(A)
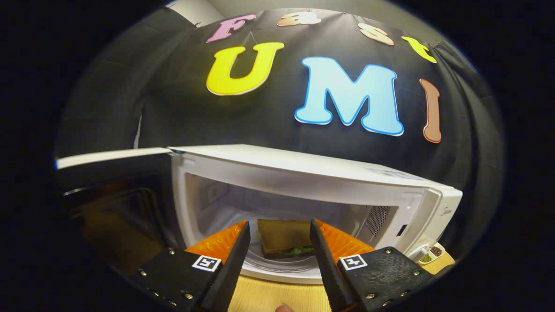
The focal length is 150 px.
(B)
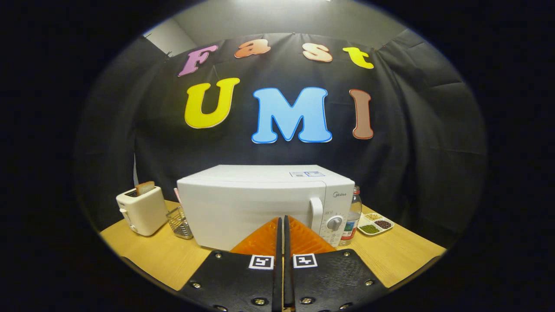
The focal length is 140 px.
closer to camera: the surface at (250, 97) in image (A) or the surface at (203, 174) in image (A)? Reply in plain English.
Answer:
The closer one is the surface at (203, 174) in image (A).
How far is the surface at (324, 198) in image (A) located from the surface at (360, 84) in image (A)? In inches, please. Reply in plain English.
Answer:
I get 18.0 inches.
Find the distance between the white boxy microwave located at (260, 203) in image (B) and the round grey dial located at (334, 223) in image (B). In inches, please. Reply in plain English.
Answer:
Looks like 6.9 inches.
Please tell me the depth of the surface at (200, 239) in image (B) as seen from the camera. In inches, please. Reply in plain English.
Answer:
Around 10.9 inches.
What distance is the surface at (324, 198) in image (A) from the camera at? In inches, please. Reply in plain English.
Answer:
Roughly 5.2 inches from the viewpoint.
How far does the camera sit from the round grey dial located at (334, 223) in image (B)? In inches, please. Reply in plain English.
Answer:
Maybe 10.9 inches.
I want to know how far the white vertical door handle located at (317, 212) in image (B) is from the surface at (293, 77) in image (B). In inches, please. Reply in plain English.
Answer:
Around 26.5 inches, point to point.
